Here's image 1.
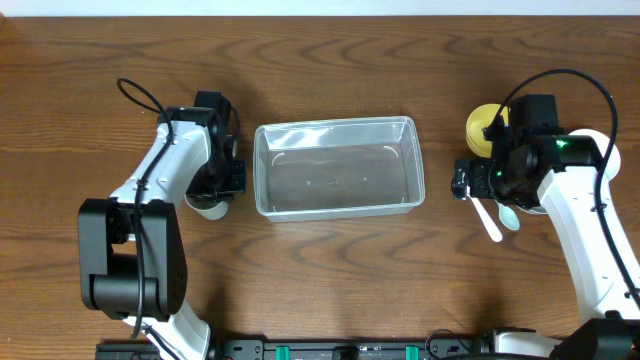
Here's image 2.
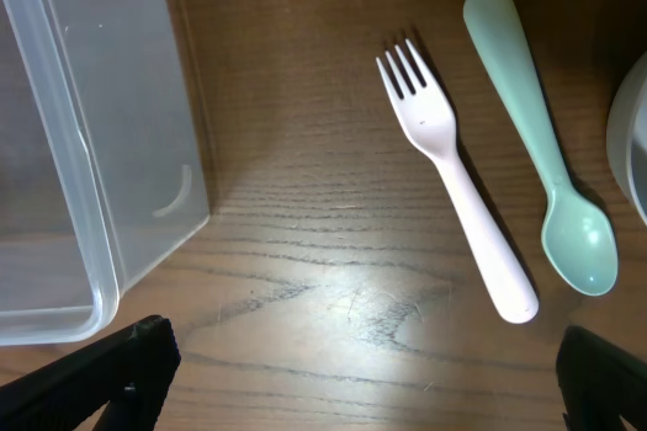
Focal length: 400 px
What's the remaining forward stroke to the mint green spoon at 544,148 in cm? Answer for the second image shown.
11.5

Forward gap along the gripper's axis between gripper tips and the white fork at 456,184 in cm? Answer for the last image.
11.9

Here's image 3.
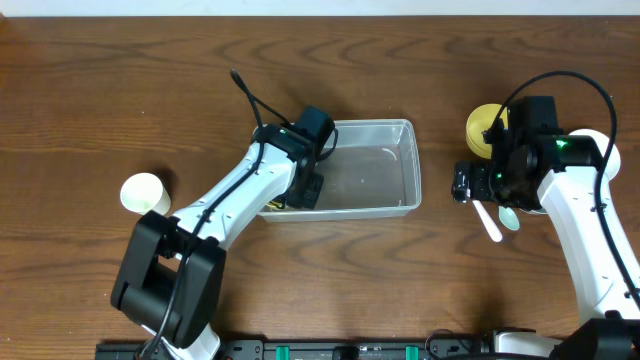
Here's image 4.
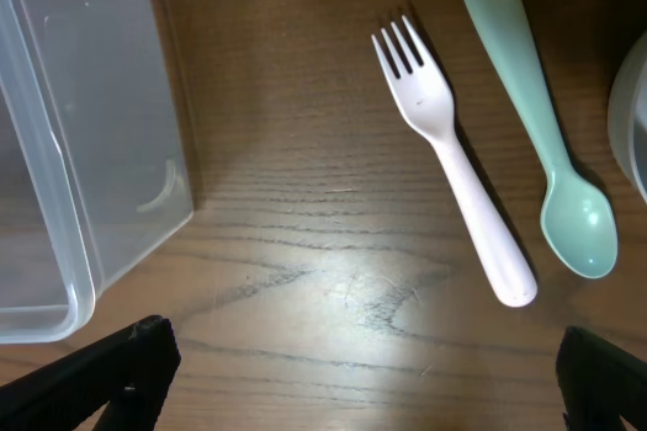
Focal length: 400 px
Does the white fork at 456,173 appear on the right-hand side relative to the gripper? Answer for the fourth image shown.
Yes

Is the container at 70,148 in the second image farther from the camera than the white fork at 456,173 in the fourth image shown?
No

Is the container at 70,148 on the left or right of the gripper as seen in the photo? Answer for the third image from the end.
left

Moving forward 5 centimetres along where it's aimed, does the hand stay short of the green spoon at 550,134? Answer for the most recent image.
Yes

